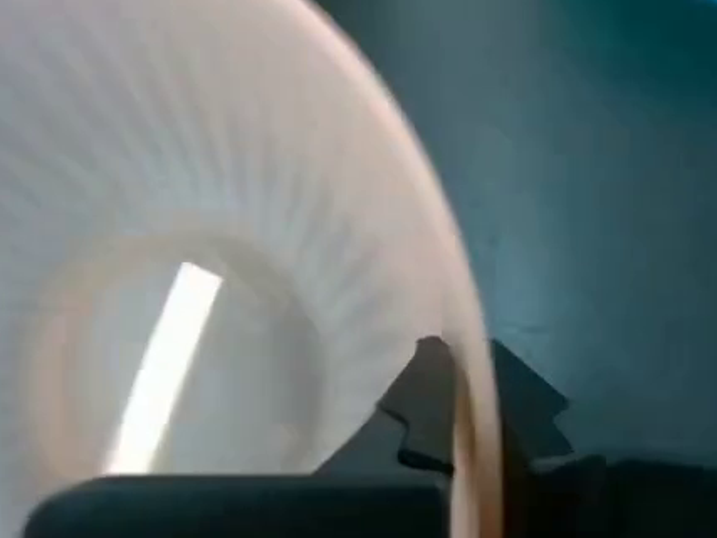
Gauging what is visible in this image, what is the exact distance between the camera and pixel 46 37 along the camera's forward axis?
0.133 meters

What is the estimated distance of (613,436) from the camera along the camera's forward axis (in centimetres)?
14.6

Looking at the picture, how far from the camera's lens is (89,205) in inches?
6.42

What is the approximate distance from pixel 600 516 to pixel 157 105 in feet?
0.454

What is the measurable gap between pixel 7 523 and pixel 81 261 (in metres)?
0.075

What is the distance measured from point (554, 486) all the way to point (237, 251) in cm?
12.6

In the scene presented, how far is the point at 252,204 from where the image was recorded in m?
0.155

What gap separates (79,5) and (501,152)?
0.384 ft

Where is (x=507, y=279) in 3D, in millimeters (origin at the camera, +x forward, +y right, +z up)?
(158, 44, -3)

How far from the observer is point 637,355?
0.151 metres

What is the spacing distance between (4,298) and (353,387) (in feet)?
0.344

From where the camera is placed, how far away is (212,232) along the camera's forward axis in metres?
0.164

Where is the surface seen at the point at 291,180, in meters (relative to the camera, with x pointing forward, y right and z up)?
(0.142, -0.017, 0.023)

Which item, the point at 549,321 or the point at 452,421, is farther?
the point at 549,321

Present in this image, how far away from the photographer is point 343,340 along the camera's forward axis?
15.1cm

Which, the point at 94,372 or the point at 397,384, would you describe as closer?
the point at 397,384

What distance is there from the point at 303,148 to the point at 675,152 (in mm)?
119

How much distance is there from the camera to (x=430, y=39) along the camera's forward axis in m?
0.174

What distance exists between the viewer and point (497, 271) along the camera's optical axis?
0.521 feet

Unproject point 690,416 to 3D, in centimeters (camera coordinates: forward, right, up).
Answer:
(14.6, 9.3, -4.1)

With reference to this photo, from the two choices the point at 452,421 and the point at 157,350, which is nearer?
the point at 452,421
